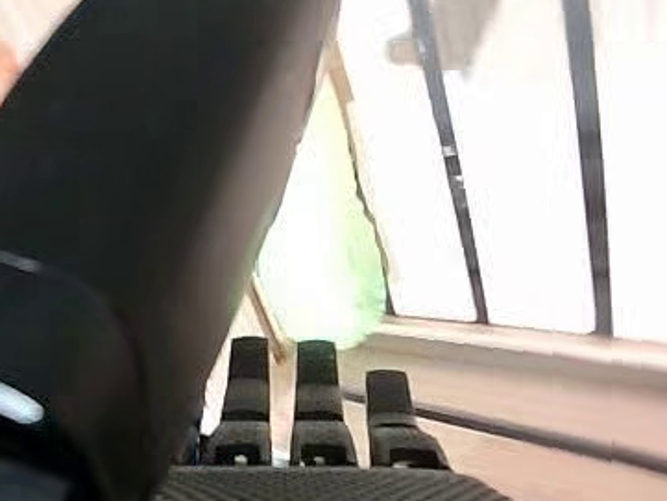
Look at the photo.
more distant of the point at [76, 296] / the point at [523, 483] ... the point at [523, 483]
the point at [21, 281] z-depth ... 2.0 inches
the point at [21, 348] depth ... 1.9 inches
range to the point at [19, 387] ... 1.8 inches
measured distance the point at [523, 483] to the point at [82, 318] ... 12.5 inches
